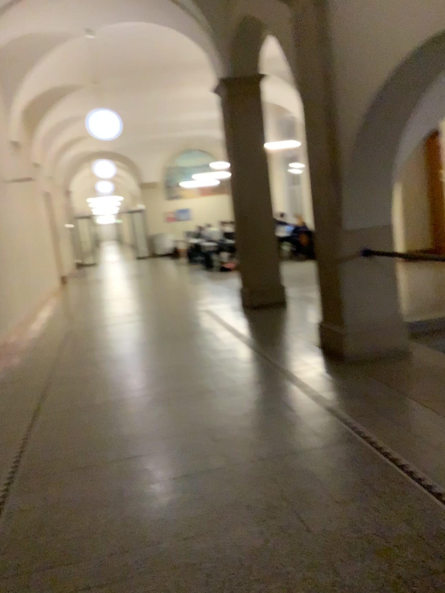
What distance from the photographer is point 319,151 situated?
16.2 ft

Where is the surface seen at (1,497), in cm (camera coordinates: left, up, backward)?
(123, -112, -310)

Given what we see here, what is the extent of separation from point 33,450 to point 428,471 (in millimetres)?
2470

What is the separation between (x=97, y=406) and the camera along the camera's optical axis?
447cm

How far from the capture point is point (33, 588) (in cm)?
227

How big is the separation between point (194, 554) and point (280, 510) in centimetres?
49

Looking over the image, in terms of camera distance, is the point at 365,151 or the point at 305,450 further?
the point at 365,151

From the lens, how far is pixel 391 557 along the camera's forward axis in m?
2.23

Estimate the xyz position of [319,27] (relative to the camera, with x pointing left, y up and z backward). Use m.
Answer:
(-0.82, 2.30, -4.75)

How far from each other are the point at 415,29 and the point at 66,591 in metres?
3.61

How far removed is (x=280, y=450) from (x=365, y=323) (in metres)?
1.97

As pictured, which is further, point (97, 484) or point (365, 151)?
point (365, 151)

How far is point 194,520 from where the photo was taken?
265 cm

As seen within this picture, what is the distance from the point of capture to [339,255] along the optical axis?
191 inches

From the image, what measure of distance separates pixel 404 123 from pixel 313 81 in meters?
0.94

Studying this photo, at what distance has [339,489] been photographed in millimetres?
2783

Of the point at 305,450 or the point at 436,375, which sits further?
the point at 436,375

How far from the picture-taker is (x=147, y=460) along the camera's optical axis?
133 inches

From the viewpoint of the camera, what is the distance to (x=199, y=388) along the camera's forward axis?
469 centimetres

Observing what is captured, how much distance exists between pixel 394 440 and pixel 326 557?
118 centimetres

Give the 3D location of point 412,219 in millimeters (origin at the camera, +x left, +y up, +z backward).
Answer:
(-1656, 672, -4878)
